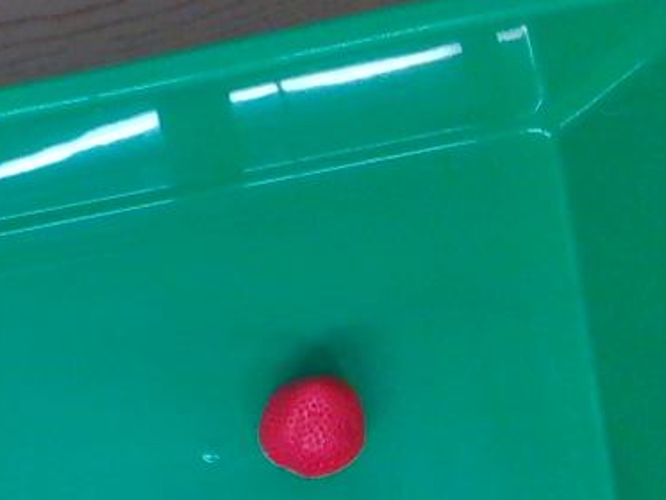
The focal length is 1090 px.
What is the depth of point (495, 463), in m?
0.553
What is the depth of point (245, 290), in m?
0.548
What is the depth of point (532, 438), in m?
0.551
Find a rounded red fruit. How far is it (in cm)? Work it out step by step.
Location: (313, 422)
Opposite edges: (259, 426), (365, 426)
Size in the image = 365 − 259 = 106 px
Real size ≈ 5.0 cm
Distance = focal length × real size ÷ size in the image = 1090 × 5.0 ÷ 106 = 51.4 cm
